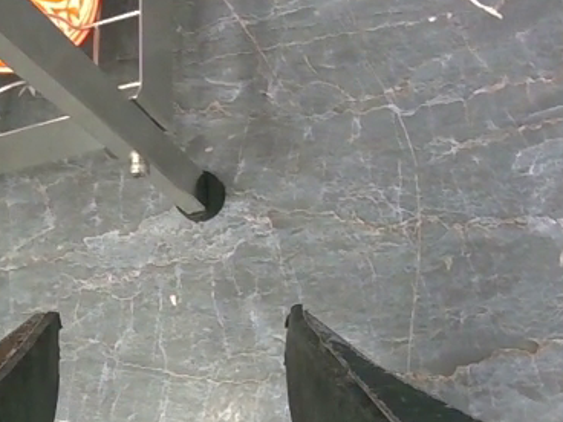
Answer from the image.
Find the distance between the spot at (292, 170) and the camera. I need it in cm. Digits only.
30.5
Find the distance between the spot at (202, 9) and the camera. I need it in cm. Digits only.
34.9
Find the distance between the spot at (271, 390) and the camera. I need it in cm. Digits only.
27.4
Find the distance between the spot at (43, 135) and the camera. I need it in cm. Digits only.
26.0
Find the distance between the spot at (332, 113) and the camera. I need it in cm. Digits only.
30.9
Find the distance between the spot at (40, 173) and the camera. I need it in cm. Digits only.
34.4
